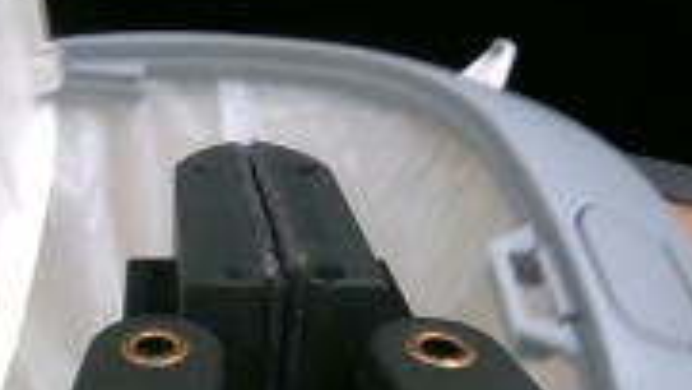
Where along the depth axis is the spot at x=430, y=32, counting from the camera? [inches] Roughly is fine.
roughly 53 in
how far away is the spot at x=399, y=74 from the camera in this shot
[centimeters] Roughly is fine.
roughly 25 cm
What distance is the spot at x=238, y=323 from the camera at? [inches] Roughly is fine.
roughly 3 in
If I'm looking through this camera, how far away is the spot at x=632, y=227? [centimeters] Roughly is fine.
roughly 21 cm
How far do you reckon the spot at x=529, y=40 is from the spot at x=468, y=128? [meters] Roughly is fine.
roughly 1.16 m
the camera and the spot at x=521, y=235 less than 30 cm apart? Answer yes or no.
yes
